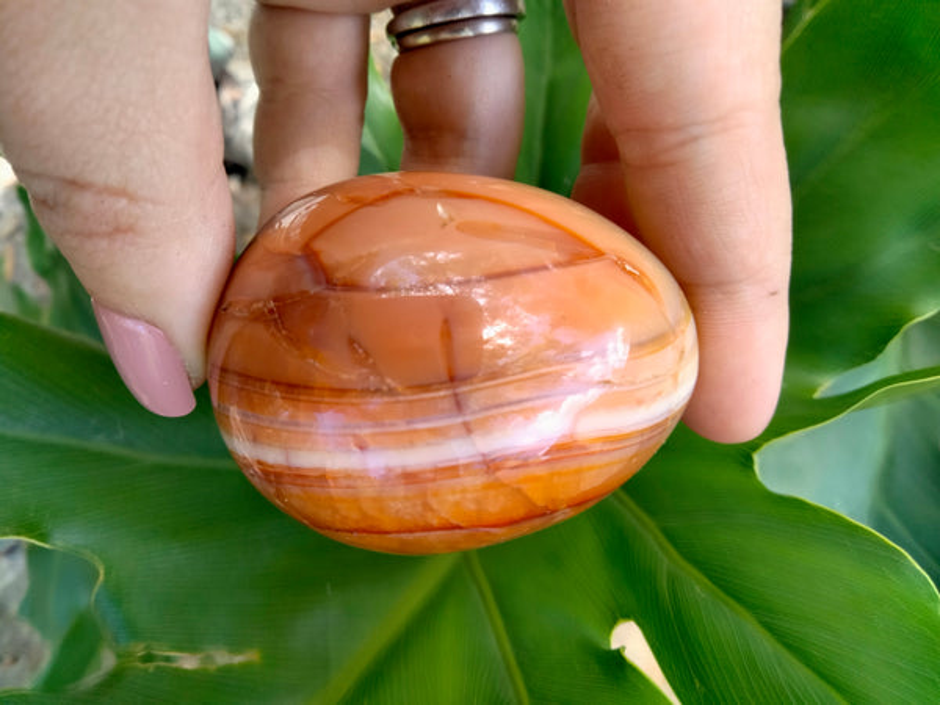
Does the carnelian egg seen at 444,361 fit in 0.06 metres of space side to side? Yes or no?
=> Yes.
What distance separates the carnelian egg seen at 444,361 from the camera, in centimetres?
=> About 12.7 centimetres from the camera.
